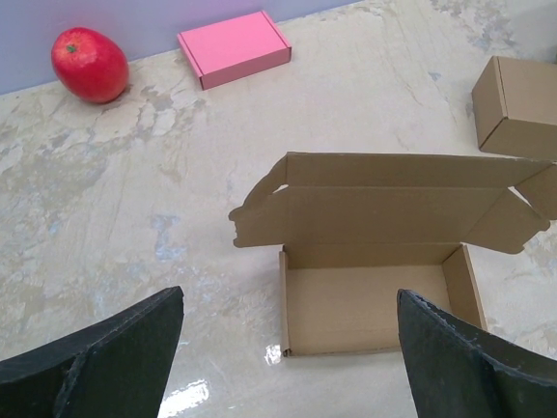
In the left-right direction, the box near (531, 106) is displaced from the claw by 0.271 metres right.
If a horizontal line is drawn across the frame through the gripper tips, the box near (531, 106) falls above it.
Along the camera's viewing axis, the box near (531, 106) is 0.438 metres out.
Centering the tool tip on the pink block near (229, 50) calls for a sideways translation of 0.093 metres left.
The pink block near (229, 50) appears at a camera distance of 0.485 metres.
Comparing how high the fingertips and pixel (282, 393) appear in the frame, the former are higher.
